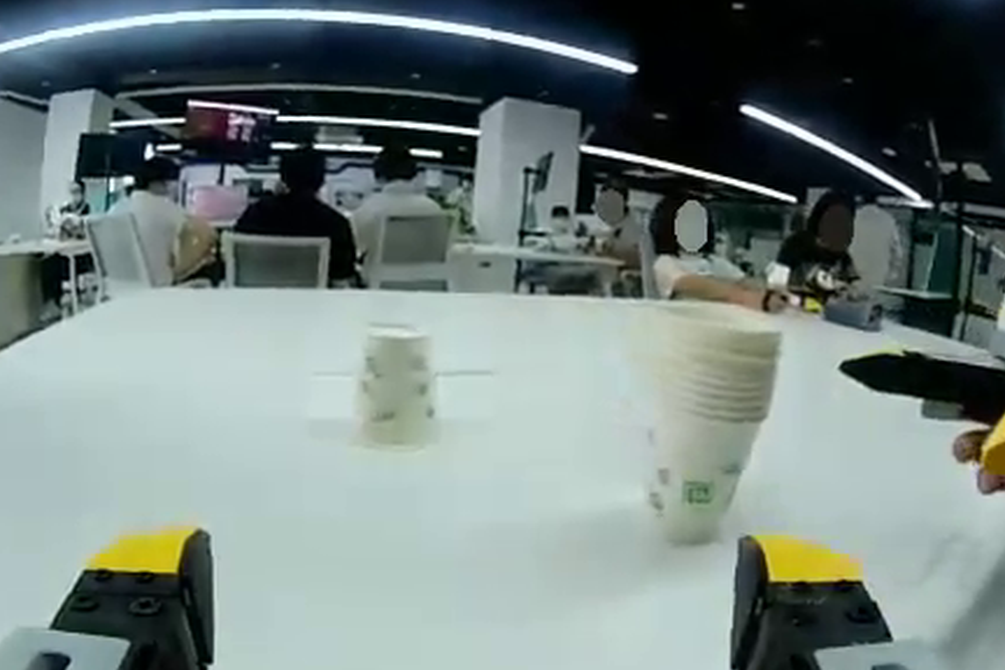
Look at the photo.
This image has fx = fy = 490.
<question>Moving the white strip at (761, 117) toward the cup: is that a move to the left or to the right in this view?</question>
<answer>Left</answer>
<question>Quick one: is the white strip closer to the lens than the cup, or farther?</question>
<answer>Farther</answer>
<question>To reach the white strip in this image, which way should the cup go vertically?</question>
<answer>Up</answer>
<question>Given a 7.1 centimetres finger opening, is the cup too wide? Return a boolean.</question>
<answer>False</answer>
